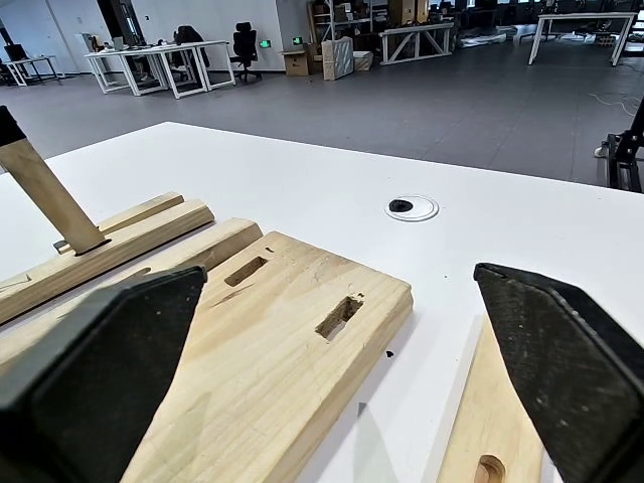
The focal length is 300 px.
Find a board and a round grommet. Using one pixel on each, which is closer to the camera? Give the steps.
Board: pixel (296, 321), depth ~ 18.9 cm
Round grommet: pixel (410, 206), depth ~ 33.6 cm
Depths: 18.9 < 33.6
Answer: board
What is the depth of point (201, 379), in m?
0.164
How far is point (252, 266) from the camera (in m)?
0.245
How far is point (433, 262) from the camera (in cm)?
26.1
